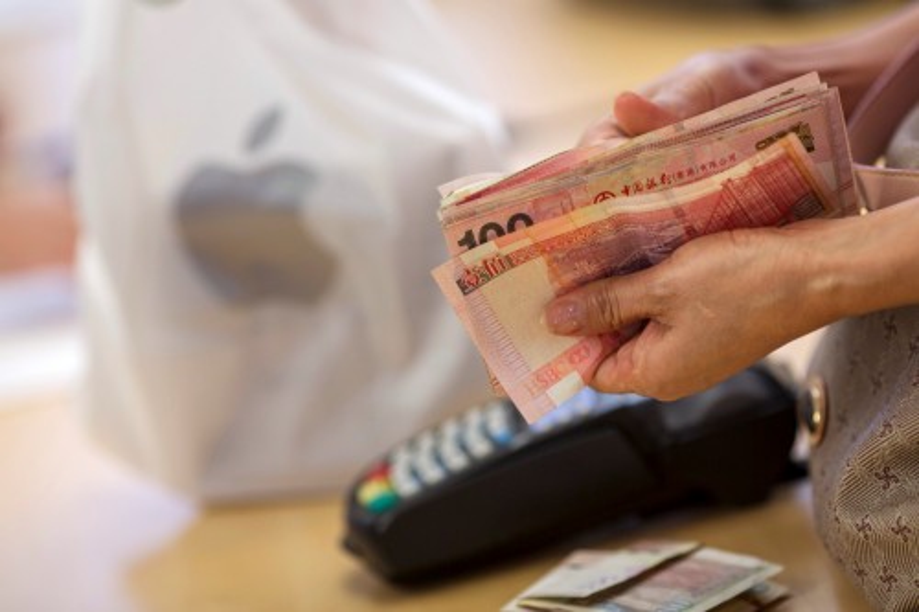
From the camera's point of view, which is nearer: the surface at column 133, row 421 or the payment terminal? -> The payment terminal.
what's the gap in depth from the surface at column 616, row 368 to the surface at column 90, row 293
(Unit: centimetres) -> Roughly 29.9 centimeters.
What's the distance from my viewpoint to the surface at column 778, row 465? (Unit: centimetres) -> Roughly 103.2 centimeters.
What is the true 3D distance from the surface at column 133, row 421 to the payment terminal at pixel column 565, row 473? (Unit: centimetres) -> Roughly 25.5 centimeters.
